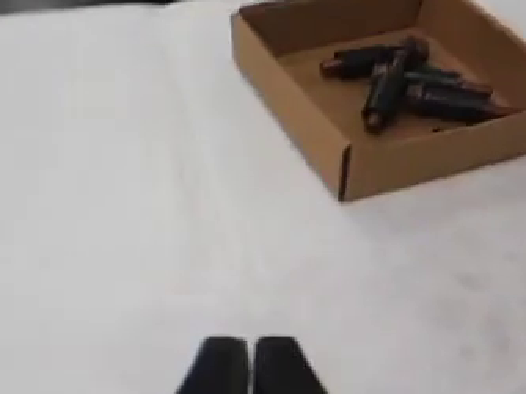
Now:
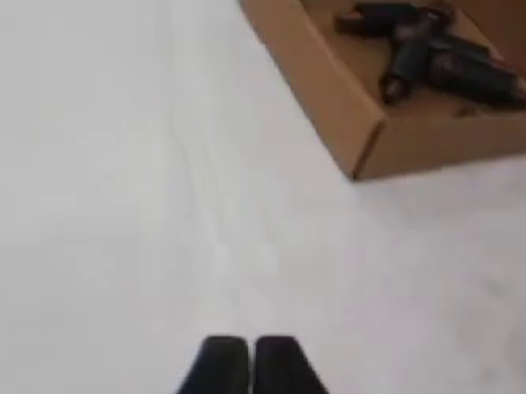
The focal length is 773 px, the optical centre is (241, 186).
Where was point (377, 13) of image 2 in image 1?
[357, 57]
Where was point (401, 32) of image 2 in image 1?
[377, 70]
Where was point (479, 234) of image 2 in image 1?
[458, 237]
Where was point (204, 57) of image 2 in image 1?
[206, 116]
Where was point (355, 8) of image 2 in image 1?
[335, 56]
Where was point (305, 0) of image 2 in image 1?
[288, 56]
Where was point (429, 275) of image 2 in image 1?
[411, 276]
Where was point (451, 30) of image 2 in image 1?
[428, 62]
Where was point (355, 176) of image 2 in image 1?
[342, 198]
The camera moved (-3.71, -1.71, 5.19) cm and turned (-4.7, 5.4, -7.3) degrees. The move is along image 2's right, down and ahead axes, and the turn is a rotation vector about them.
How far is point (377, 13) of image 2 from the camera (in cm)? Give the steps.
Match in image 1: (357, 57)
Lens distortion: small
With the camera's turn undone = (357, 57) rotated by (4.7, -5.4, 7.3) degrees = (304, 4)
Shift in x = 304 − 377 = -73 px
Pixels from centre = 304 − 241 = 63 px
Depth = (focal length × move right − pixels from centre × move ahead) / shift = (773 × (-3.71) − 63 × 5.19) / (-73) = (-2867.83 − 326.97) / (-73) = -3194.8 / (-73) = 43.8 cm
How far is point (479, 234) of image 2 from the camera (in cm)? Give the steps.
Match in image 1: (458, 237)
Lens distortion: small
With the camera's turn undone = (458, 237) rotated by (4.7, -5.4, 7.3) degrees = (377, 195)
Shift in x = 377 − 479 = -102 px
Pixels from centre = 377 − 241 = 136 px
Depth = (focal length × move right − pixels from centre × move ahead) / shift = (773 × (-3.71) − 136 × 5.19) / (-102) = (-2867.83 − 705.84) / (-102) = -3573.67 / (-102) = 35.0 cm
